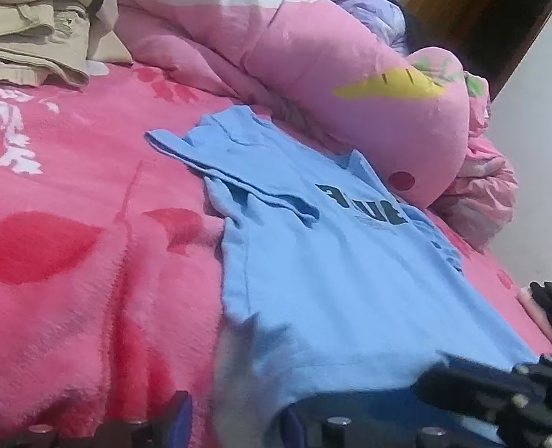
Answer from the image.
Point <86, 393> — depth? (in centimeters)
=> Approximately 12.0 centimeters
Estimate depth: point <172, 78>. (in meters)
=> Approximately 0.607 meters
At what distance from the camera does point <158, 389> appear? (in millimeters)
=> Approximately 139 millimeters
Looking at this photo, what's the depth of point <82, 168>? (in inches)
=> Approximately 10.0 inches
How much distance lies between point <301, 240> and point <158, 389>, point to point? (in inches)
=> Approximately 7.3 inches
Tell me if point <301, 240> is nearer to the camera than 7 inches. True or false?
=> False
